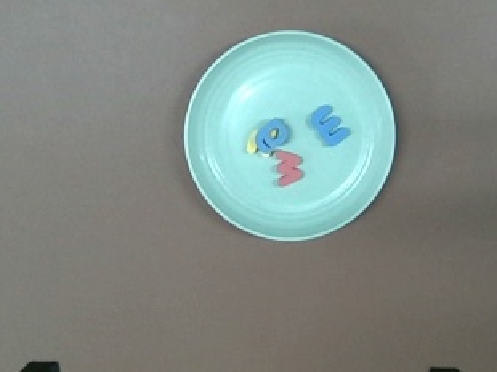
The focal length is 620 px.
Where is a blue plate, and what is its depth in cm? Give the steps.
Pixel: (281, 80)
Endpoints: (215, 61), (363, 209)
Apparent span = sqrt((363 - 215)^2 + (209 - 61)^2) = 209 px
Physical span ≈ 19.8 cm
Depth = focal length * physical span / apparent span = 620 * 19.8 / 209 = 58.7 cm
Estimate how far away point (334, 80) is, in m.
0.598
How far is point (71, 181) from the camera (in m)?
0.618
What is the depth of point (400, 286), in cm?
63.6
